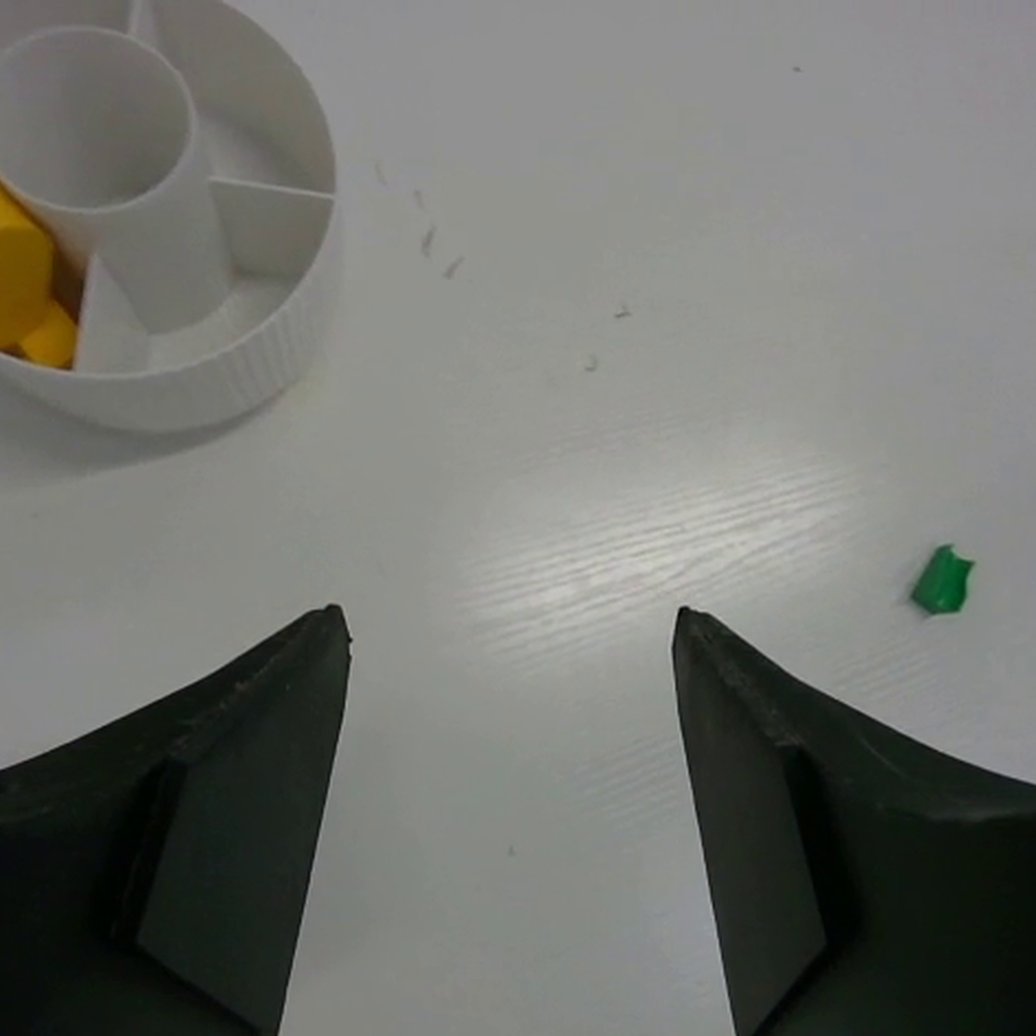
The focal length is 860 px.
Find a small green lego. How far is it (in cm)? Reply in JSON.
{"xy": [938, 591], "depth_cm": 40.7}
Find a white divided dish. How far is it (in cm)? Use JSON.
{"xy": [156, 130], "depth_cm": 29.3}
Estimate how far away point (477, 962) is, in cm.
34.8
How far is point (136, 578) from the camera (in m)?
0.347
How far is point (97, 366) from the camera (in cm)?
28.2
